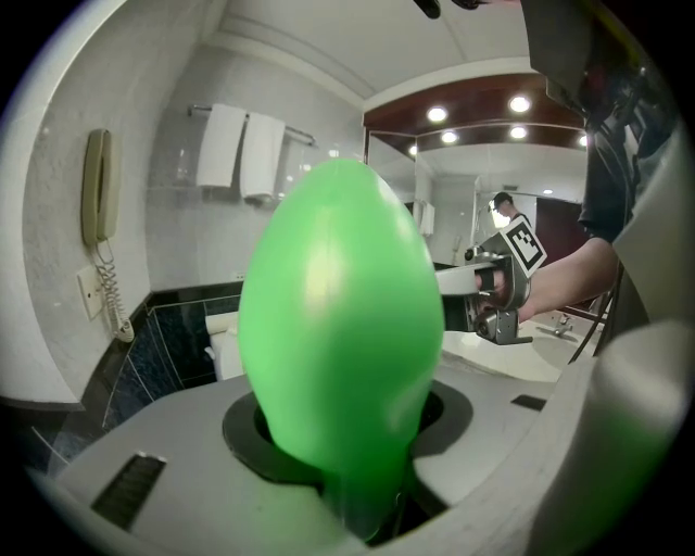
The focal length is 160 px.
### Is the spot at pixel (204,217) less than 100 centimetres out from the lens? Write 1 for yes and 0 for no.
1

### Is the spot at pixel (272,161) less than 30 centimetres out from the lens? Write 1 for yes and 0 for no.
0

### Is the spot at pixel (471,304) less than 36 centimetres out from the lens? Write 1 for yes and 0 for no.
1

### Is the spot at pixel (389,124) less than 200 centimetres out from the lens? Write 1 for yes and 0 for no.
1

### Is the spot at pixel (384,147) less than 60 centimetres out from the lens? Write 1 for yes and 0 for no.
0

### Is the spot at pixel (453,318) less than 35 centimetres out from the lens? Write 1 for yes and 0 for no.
1

